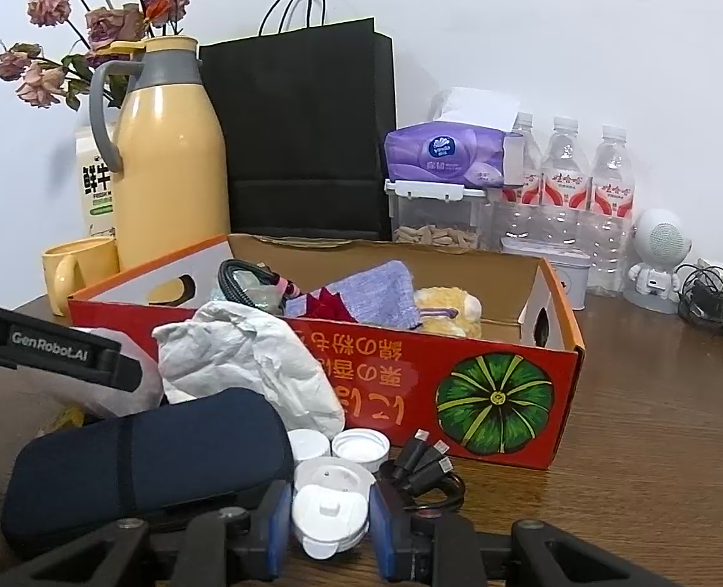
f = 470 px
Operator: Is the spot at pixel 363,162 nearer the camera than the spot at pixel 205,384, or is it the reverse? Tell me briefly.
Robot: Closer: the spot at pixel 205,384
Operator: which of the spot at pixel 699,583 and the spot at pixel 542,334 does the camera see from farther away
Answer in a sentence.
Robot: The spot at pixel 542,334 is deeper.
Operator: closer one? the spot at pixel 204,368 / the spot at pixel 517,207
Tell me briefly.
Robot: The spot at pixel 204,368, I think.
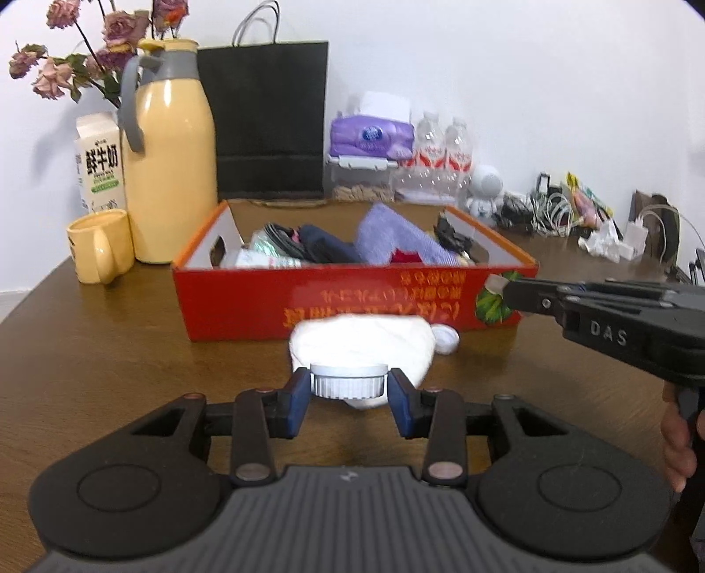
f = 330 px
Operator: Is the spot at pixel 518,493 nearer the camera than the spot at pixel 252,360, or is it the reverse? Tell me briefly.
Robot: Closer: the spot at pixel 518,493
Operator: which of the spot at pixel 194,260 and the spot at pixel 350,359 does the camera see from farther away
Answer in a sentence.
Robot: The spot at pixel 194,260 is deeper.
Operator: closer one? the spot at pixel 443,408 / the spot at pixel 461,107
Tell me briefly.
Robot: The spot at pixel 443,408, I think.
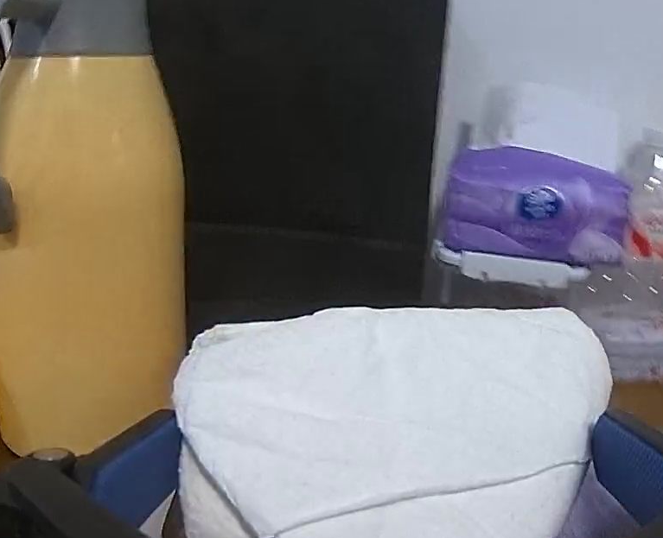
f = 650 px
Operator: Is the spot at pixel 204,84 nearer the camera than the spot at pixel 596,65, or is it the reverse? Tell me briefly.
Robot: Closer: the spot at pixel 204,84
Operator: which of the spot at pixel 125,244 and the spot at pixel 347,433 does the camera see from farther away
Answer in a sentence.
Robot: The spot at pixel 125,244 is deeper.
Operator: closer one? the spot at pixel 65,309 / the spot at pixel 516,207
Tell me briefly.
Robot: The spot at pixel 65,309, I think.
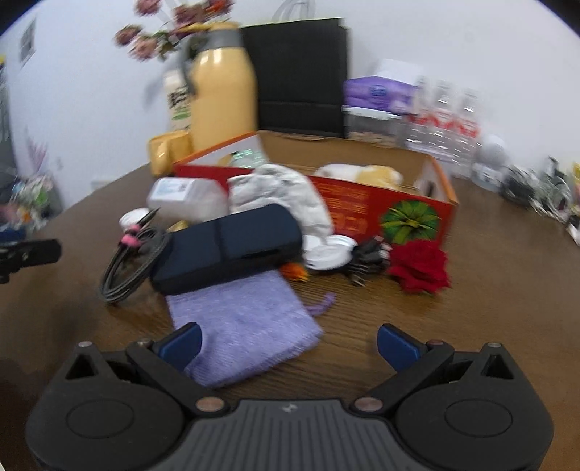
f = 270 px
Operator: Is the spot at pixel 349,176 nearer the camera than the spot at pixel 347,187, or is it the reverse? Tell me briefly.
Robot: Closer: the spot at pixel 347,187
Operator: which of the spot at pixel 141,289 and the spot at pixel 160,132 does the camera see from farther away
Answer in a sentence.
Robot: The spot at pixel 160,132 is deeper.
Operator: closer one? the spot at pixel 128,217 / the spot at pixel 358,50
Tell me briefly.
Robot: The spot at pixel 128,217, I think.
